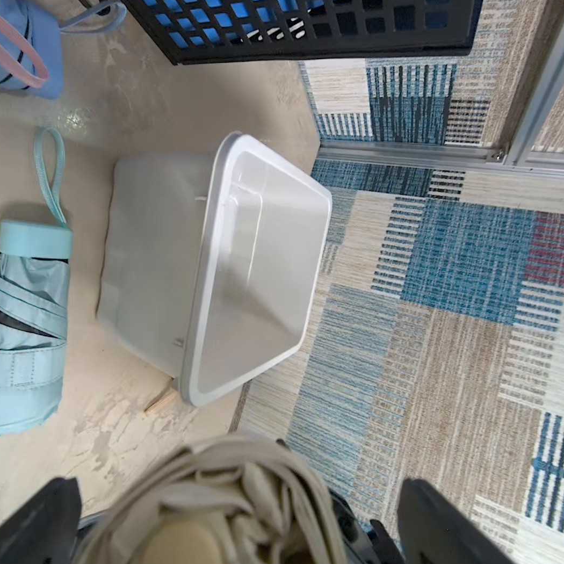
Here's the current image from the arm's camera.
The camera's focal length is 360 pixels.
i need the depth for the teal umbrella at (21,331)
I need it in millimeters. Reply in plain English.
Close to 274 mm.
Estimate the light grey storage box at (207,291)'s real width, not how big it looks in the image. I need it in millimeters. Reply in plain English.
About 202 mm.
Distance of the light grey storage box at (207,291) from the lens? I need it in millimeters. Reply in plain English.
It's about 274 mm away.
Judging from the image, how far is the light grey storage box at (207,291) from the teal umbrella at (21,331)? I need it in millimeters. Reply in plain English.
About 144 mm apart.
